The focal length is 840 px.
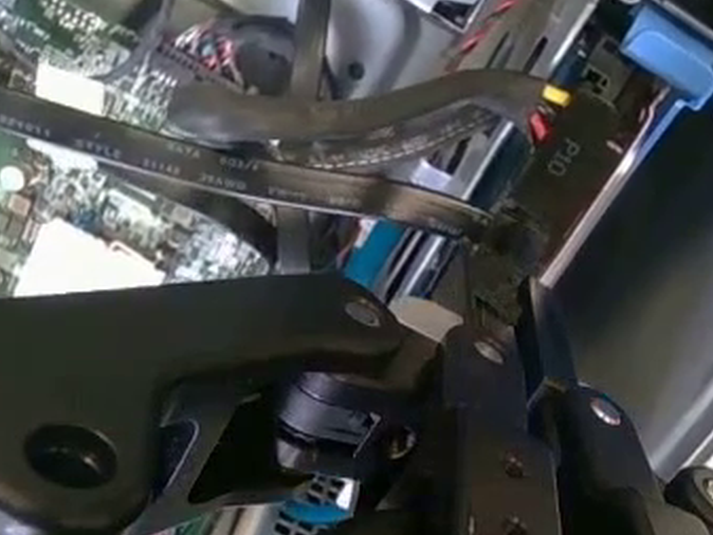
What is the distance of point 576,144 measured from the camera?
0.476ft

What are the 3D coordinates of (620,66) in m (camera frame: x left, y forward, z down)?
(-0.048, 0.150, -0.036)

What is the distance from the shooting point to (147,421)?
0.078m

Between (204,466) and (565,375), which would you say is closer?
(204,466)

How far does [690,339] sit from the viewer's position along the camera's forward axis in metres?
0.197

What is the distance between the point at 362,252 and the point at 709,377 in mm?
93

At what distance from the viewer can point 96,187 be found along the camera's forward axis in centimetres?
31.0

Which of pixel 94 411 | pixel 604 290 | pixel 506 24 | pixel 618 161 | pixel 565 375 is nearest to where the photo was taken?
pixel 94 411

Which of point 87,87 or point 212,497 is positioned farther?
point 87,87

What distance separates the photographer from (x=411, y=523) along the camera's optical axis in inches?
3.35

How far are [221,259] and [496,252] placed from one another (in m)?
0.183

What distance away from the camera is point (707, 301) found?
0.200 meters

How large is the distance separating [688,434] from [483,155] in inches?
3.01

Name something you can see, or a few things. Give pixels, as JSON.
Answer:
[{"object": "flat black disk wire", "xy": [322, 119]}]

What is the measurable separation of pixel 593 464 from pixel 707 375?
0.310ft

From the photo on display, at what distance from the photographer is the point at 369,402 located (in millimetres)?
106

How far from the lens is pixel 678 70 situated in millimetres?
139

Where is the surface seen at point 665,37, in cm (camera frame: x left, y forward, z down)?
(-5.2, 13.8, -3.9)
